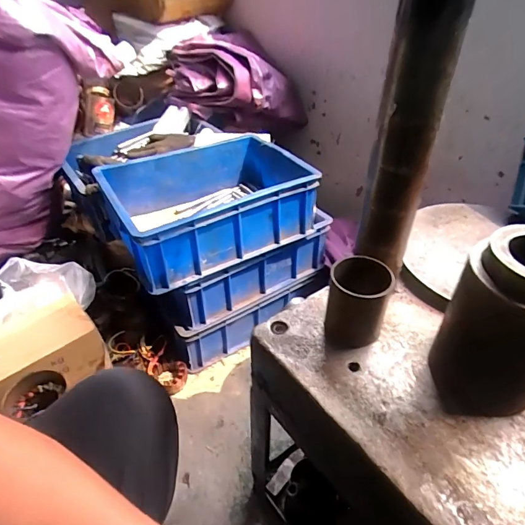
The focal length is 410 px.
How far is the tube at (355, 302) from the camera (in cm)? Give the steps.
Opposite edges: (359, 255), (359, 348)
Physical size ~ 11.1 cm
Size in the image = 348 - 255 = 93 px
Depth = focal length * physical size / size in the image = 410 * 11.1 / 93 = 48.9 cm
